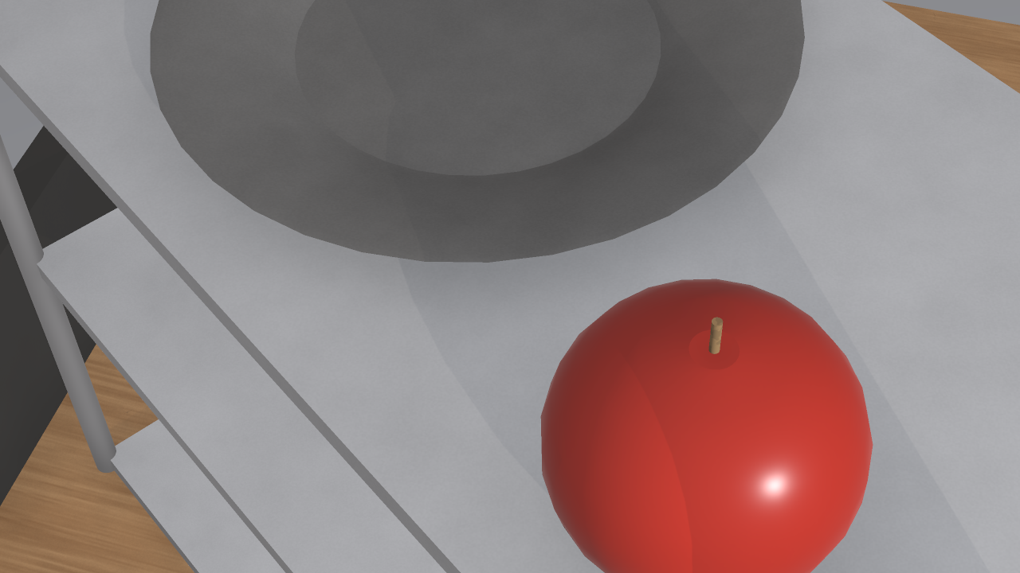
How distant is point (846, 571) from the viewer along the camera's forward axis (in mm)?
424

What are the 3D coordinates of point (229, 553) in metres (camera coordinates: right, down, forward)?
(-0.129, 0.123, 0.768)

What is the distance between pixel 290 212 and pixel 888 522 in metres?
0.190

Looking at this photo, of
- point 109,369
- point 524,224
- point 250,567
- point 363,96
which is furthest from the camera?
point 109,369

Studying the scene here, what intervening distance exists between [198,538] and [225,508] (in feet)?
0.064

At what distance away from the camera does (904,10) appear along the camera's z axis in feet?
3.310

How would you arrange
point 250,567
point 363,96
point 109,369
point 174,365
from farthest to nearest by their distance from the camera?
1. point 109,369
2. point 250,567
3. point 174,365
4. point 363,96

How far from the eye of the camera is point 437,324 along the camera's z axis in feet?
1.573

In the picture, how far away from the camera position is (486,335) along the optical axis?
0.476 m

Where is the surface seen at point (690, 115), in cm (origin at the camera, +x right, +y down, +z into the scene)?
(5.6, -5.3, 51.6)

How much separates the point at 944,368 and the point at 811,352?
3.77 inches

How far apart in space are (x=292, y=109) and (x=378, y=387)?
0.361ft

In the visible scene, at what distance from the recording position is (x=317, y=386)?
466 millimetres

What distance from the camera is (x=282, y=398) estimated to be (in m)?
0.644

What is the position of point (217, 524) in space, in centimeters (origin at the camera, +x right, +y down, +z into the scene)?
(-13.7, 11.1, 77.9)

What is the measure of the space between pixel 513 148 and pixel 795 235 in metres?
0.091

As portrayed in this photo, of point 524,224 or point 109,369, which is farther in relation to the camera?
point 109,369

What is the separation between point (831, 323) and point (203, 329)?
287 millimetres

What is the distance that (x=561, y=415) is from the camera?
1.279 feet

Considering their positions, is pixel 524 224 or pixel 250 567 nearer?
pixel 524 224

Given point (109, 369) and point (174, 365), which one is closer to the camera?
point (174, 365)

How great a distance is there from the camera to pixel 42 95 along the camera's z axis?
21.46 inches

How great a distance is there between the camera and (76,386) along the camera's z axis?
29.74 inches
